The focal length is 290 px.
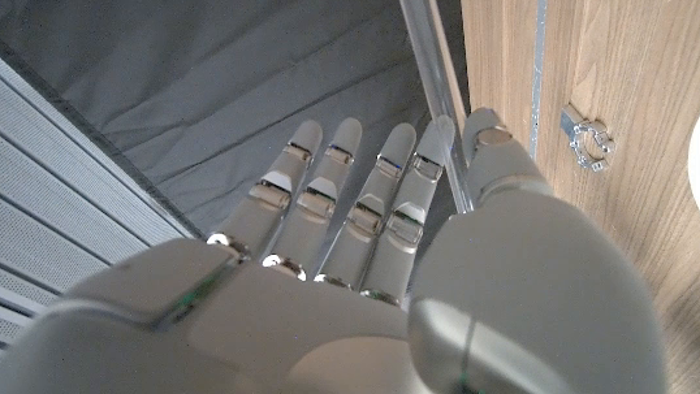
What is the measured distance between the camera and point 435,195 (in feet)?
2.91

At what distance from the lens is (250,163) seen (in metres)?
0.76

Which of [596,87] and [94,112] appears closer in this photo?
[596,87]

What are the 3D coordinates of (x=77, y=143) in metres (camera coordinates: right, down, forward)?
(-1.197, -0.214, 1.355)

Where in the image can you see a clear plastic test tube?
[428, 73]

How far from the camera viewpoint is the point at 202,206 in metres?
0.82

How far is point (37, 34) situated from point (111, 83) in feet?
0.39

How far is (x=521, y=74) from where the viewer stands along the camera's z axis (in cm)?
45.8

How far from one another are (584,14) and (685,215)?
21.3 centimetres

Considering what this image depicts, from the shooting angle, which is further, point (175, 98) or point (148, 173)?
point (148, 173)

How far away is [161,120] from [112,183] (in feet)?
3.42

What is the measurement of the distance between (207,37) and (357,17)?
295 millimetres

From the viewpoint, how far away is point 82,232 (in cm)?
124.0

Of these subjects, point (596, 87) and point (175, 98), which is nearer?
point (596, 87)

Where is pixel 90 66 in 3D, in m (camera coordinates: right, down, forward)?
(-0.512, -0.237, 0.614)

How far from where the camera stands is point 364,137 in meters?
0.74

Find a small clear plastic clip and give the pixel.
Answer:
(584,137)

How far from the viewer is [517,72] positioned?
0.47m

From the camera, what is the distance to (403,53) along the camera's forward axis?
2.086 ft
